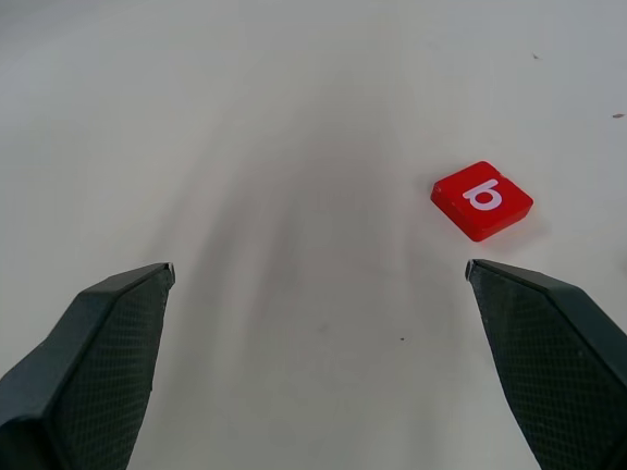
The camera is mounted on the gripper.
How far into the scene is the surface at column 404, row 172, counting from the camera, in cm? 18.7 cm
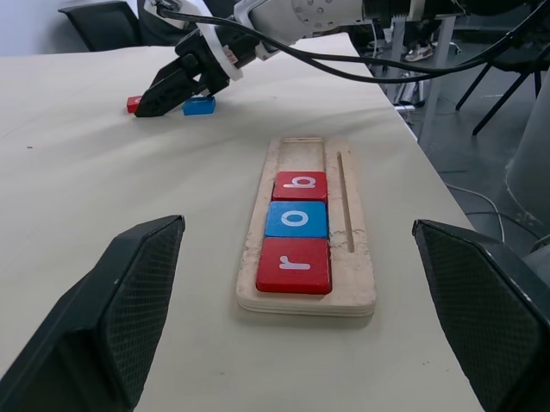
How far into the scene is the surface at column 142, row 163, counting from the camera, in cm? 25.1 cm
